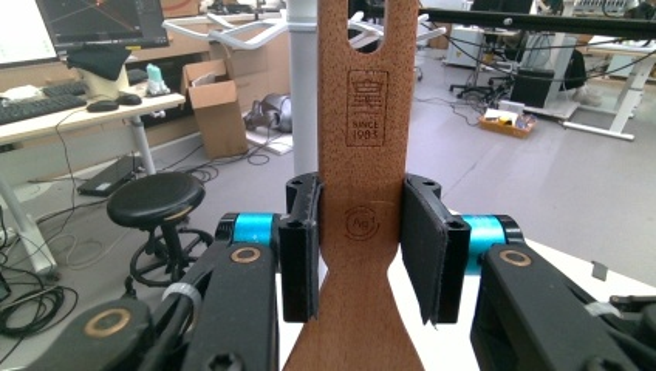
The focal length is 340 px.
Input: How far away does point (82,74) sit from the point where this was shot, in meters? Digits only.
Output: 1.352
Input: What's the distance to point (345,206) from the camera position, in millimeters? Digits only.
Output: 99
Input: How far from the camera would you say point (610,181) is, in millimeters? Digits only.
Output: 2104
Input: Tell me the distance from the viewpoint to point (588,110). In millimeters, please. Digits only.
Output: 3285
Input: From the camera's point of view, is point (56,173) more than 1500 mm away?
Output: Yep
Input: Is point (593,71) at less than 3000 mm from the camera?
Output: Nope
